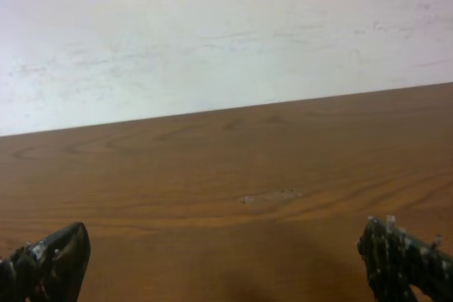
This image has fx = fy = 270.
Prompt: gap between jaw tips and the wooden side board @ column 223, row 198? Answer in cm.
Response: Around 26.5 centimetres

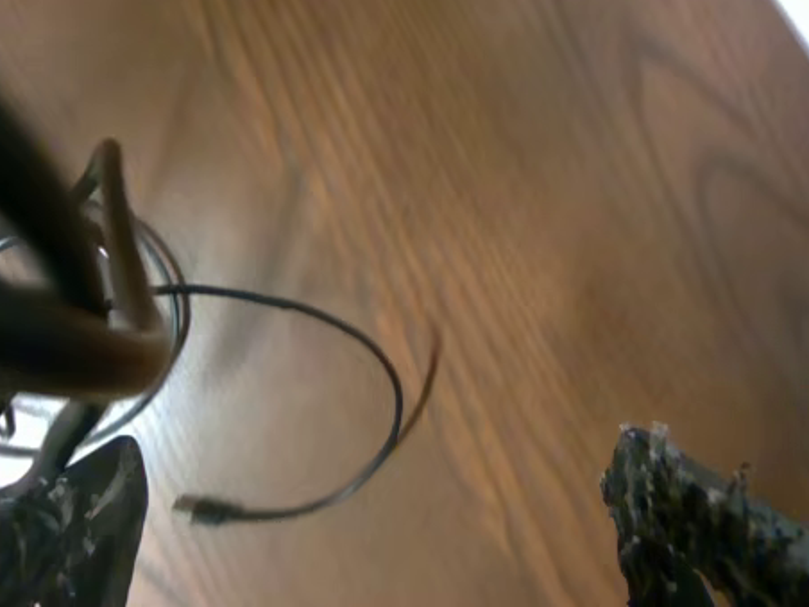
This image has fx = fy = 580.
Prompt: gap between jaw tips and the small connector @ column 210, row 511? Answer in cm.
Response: Around 29.3 centimetres

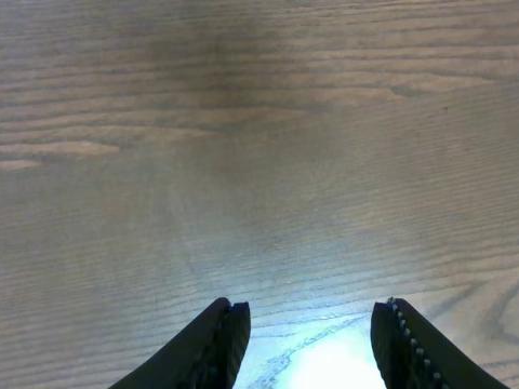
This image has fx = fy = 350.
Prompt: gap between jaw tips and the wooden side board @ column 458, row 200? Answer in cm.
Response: Around 26.6 centimetres

